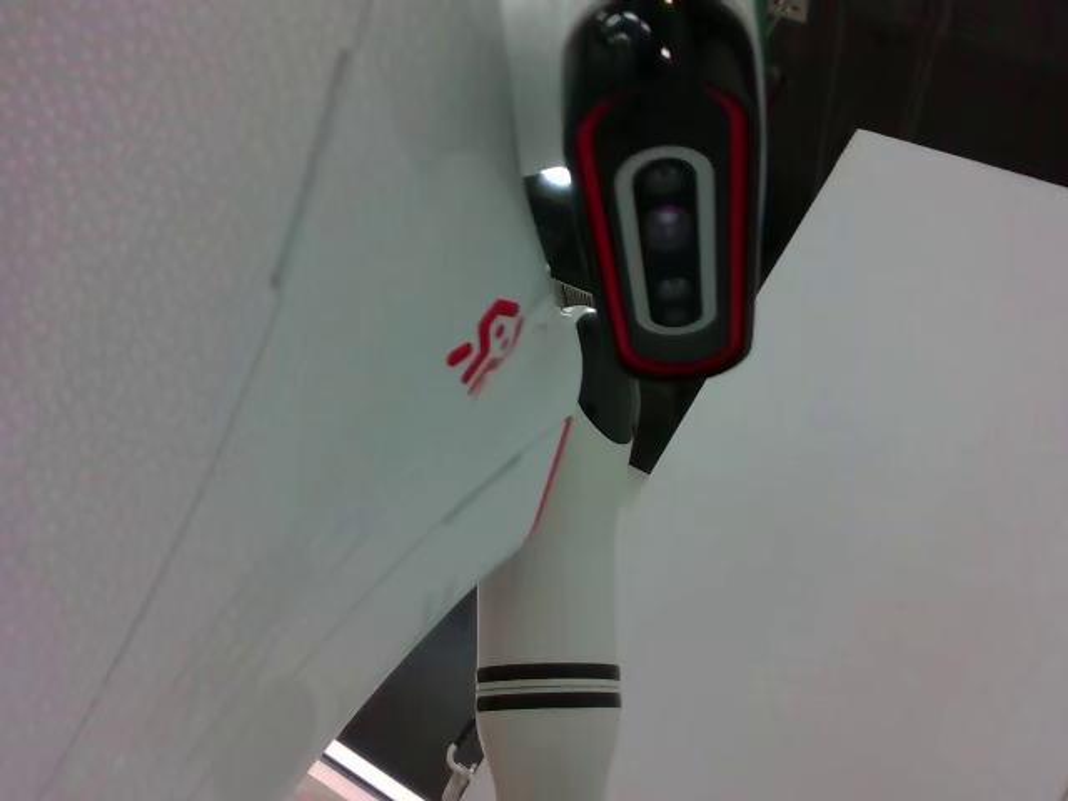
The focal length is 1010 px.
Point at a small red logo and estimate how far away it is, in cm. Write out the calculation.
Location: (503, 324)
Endpoints: (462, 375), (520, 308)
Span in pixels = √((520 - 462)² + (375 - 308)²) = 89 px
Real span ≈ 2.6 cm
Depth = focal length · real span / span in pixels = 1010 · 2.6 / 89 = 29.5 cm
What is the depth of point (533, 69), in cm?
25.4
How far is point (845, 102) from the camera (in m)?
3.37
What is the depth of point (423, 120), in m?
0.23
